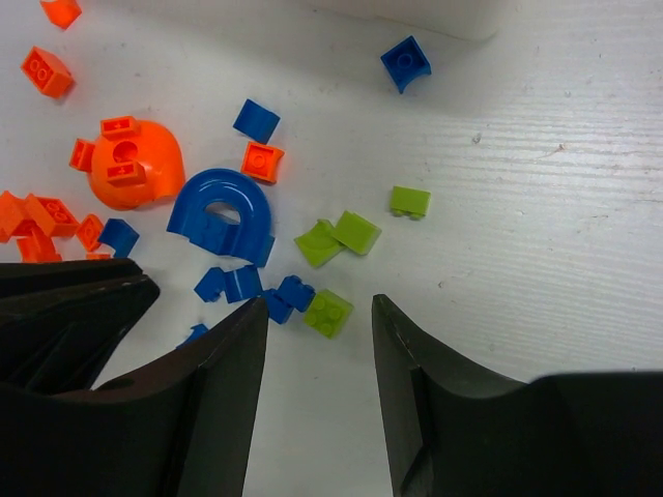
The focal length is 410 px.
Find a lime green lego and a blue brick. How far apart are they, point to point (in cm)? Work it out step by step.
Lime green lego: at (327, 313), depth ≈ 18.3 cm
Blue brick: at (256, 121), depth ≈ 19.6 cm
Offset in the image plane ≈ 9.6 cm
Depth offset = 19.6 − 18.3 = 1.3 cm
Total distance = √(offset in the image plane² + depth offset²) = √(9.6² + 1.3²) = 9.7 cm
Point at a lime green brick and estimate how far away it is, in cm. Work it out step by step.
Pixel: (316, 243)
Edge pixels: (310, 230), (331, 258)
Span in pixels = √((331 − 310)² + (258 − 230)²) = 35 px
Actual span ≈ 1.7 cm
Distance from the camera = focal length × actual span / span in pixels = 410 × 1.7 / 35 = 19.9 cm
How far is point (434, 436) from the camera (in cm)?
6.1
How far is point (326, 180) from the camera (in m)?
0.193
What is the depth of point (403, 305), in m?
0.183
